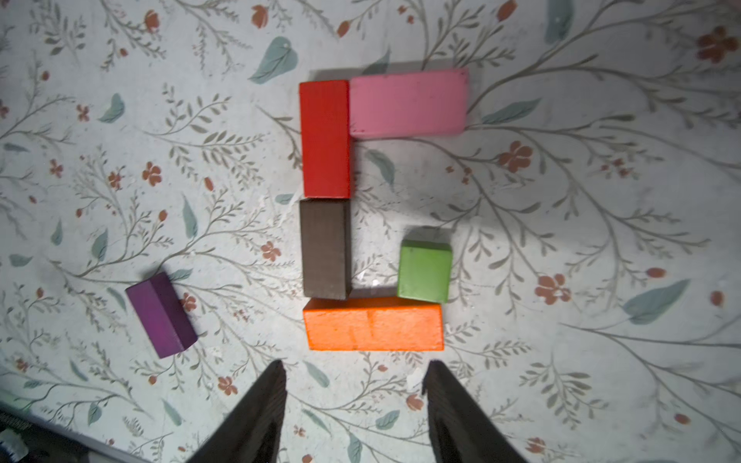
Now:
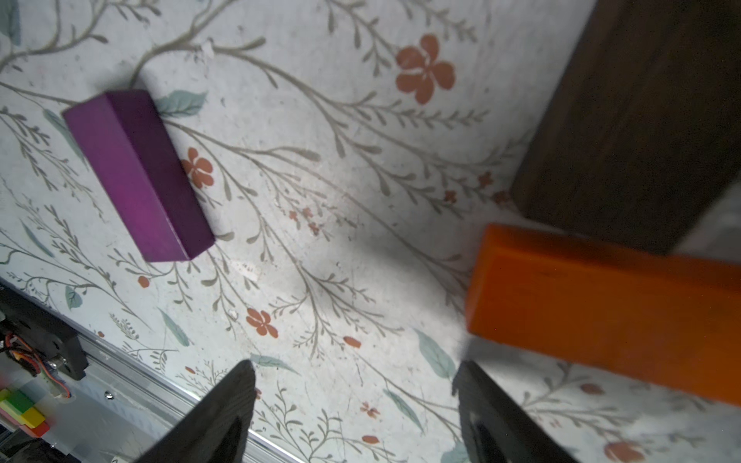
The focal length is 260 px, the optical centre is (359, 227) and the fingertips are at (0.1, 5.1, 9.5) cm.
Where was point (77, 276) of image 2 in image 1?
[103, 391]
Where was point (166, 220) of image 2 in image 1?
[172, 330]
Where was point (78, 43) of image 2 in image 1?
[134, 257]
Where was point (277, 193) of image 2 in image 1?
[226, 305]
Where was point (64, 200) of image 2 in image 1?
[107, 336]
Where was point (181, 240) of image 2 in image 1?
[180, 340]
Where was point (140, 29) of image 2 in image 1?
[164, 249]
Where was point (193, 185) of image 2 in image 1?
[186, 310]
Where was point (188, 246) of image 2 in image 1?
[183, 342]
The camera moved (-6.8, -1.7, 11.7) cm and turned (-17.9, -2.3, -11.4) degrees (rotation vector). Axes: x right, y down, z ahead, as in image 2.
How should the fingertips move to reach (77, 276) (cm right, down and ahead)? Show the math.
Same point in image 1: (103, 391)
Lens distortion: small
With the camera's turn undone = (103, 391) rotated by (17.9, 2.3, 11.4) degrees = (131, 247)
Disparity in x = 131 - 77 = 54 px
Pixels from centre = 131 - 359 = -228 px
Depth = (focal length * move right - pixels from centre * move ahead) / disparity = (260 * (-6.8) - (-228) * 11.7) / 54 = (-1768 - (-2667.6)) / 54 = 899.6 / 54 = 16.7 cm
Right of the camera = (x - centre x) * depth / focal length = (77 - 359) * 16.7 / 260 = -18.1 cm
Down from the camera = (y - centre y) * depth / focal length = (276 - 227) * 16.7 / 260 = 3.1 cm
From the fingertips = (right, down, depth) - fingertips = (-18.1, 3.1, 16.7) - (0.1, 5.1, 9.5) = (-18.2, -2.0, 7.2) cm
Would closing now pinch that exact spot? no
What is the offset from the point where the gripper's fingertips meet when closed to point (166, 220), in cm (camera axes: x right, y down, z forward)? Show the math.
Same point in image 1: (172, 330)
Lens distortion: small
With the camera's turn undone = (172, 330) rotated by (17.9, 2.3, 11.4) degrees = (188, 209)
Disparity in x = 188 - 166 = 22 px
Pixels from centre = 188 - 359 = -171 px
Depth = (focal length * move right - pixels from centre * move ahead) / disparity = (260 * (-6.8) - (-171) * 11.7) / 22 = (-1768 - (-2000.7)) / 22 = 232.7 / 22 = 10.6 cm
Right of the camera = (x - centre x) * depth / focal length = (166 - 359) * 10.6 / 260 = -7.9 cm
Down from the camera = (y - centre y) * depth / focal length = (220 - 227) * 10.6 / 260 = -0.3 cm
From the fingertips = (right, down, depth) - fingertips = (-7.9, -0.3, 10.6) - (0.1, 5.1, 9.5) = (-8.0, -5.4, 1.1) cm
Would closing now pinch that exact spot? no
